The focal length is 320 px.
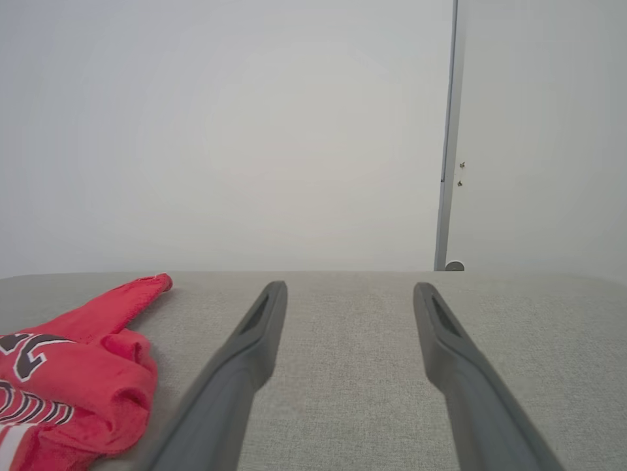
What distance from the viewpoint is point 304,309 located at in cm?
37.2

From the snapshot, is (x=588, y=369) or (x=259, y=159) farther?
(x=259, y=159)

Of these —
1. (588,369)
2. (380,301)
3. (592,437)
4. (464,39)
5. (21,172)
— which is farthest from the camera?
(21,172)

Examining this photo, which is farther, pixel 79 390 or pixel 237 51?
pixel 237 51

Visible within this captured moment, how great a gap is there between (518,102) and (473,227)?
0.260 m

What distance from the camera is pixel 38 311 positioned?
43.6cm

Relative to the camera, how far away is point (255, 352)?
0.080 metres

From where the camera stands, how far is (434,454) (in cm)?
19.6

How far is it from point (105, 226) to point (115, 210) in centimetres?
5.3

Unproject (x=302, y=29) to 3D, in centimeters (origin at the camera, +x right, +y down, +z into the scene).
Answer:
(-1.8, -34.8, 57.0)

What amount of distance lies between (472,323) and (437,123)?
39.9cm

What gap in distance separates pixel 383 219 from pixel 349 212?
72 millimetres

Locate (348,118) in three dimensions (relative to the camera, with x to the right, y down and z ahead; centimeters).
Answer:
(6.5, -21.4, 60.4)

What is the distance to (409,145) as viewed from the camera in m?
0.600

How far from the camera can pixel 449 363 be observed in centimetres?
7.4

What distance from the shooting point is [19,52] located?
0.661m

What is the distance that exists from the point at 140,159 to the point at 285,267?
36.5 centimetres

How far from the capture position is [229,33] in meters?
0.591

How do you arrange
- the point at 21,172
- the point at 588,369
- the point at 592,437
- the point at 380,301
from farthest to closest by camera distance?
the point at 21,172, the point at 380,301, the point at 588,369, the point at 592,437

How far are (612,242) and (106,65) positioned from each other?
1096 mm

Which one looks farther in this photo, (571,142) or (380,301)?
(571,142)

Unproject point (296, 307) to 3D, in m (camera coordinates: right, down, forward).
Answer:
(-0.020, 0.085, 0.377)

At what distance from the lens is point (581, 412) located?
0.684 feet
